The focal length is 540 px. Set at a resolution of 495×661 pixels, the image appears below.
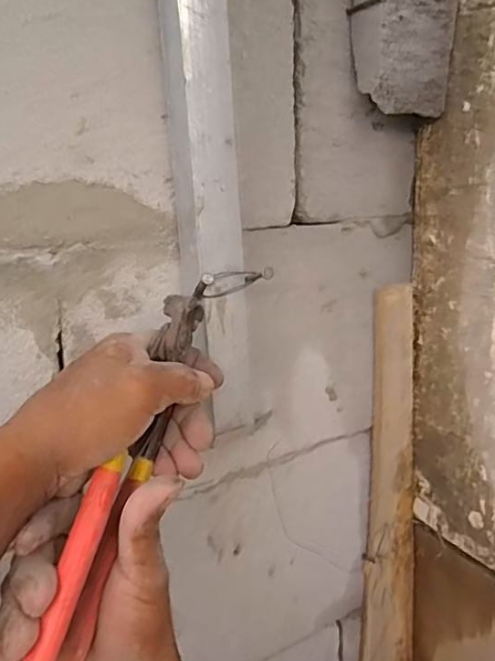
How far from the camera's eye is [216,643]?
496 millimetres

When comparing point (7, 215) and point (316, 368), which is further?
point (316, 368)

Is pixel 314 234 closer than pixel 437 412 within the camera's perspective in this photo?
Yes

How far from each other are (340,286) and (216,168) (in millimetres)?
172

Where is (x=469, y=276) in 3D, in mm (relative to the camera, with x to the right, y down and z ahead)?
(189, -46, 448)

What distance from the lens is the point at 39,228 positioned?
34.8cm

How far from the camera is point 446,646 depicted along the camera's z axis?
571 mm

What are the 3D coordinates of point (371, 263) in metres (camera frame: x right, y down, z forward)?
(0.112, -0.061, 0.481)

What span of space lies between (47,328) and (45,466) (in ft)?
0.39

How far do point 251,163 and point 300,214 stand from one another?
6.3 cm

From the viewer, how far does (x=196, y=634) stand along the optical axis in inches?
19.00

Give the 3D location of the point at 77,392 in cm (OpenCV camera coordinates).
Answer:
(-8.7, 3.1, 28.3)

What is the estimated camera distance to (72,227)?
357mm

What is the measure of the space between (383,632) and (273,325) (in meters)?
0.36

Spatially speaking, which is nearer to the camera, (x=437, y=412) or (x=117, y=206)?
(x=117, y=206)

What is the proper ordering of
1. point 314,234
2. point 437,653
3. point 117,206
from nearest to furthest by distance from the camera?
point 117,206 → point 314,234 → point 437,653

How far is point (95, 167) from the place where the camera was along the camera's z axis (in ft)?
1.16

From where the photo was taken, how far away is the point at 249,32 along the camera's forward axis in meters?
0.38

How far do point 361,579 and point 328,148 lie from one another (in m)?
0.43

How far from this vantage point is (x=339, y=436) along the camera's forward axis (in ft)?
1.68

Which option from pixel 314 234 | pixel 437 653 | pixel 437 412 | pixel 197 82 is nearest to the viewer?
pixel 197 82

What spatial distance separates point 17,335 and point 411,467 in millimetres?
393

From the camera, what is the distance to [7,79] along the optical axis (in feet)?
1.05
